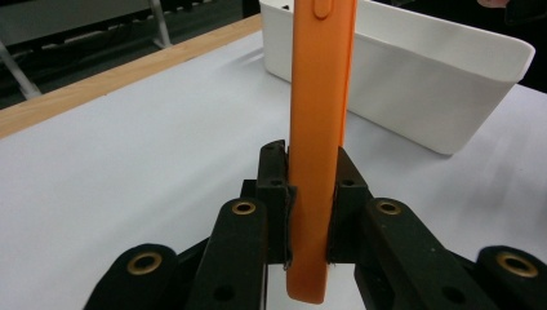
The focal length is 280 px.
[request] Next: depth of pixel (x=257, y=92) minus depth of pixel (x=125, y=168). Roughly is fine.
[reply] 0.09 meters
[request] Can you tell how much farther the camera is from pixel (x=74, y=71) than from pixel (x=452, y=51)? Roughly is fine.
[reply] 1.28 meters
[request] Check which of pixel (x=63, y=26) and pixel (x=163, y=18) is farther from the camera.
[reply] pixel (x=163, y=18)
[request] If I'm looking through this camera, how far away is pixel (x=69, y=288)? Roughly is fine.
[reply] 0.20 meters
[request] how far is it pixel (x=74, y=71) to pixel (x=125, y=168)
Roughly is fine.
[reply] 1.71 meters
